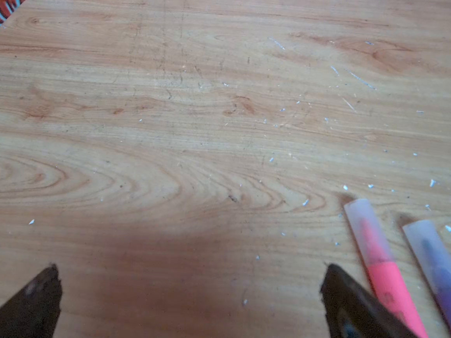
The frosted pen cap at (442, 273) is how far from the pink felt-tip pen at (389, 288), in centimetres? 3.6cm.
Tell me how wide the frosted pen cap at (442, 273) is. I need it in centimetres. 1.7cm.
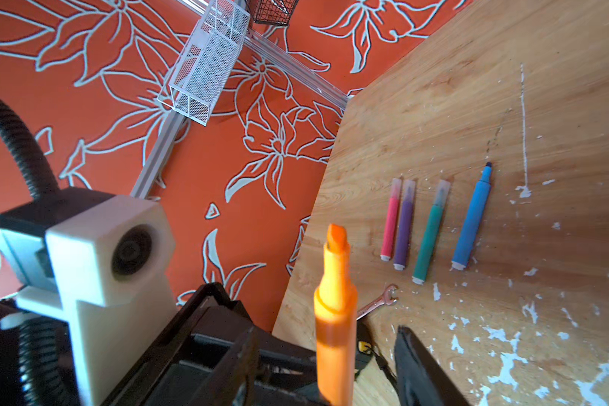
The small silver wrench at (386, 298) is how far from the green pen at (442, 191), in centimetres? 16.1cm.
